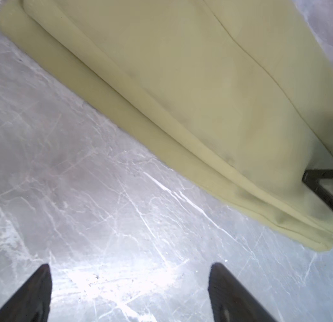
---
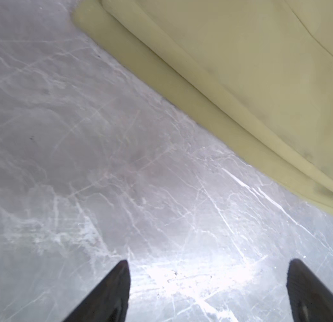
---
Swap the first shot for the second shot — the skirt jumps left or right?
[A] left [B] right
B
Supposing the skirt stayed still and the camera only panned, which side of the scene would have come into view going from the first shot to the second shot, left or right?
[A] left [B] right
A
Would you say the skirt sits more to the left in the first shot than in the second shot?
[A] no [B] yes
B
